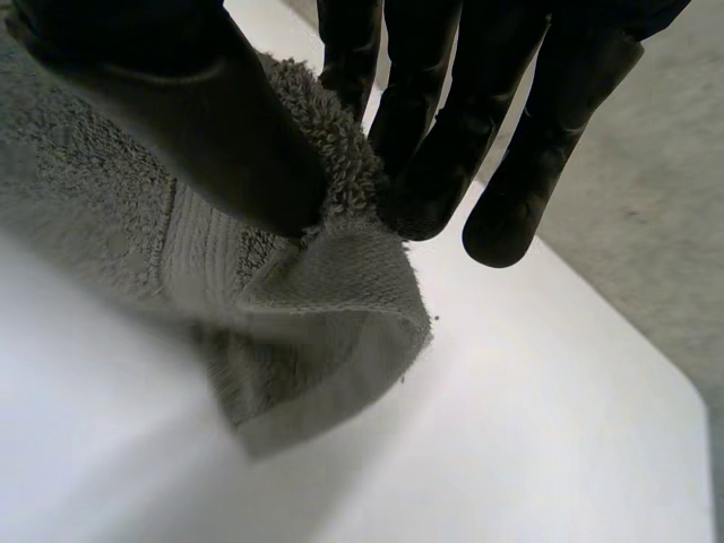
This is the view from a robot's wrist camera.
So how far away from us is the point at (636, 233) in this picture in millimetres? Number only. 595
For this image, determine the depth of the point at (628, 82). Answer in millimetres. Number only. 552
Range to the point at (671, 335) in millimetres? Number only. 607
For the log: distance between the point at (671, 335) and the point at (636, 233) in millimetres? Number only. 151
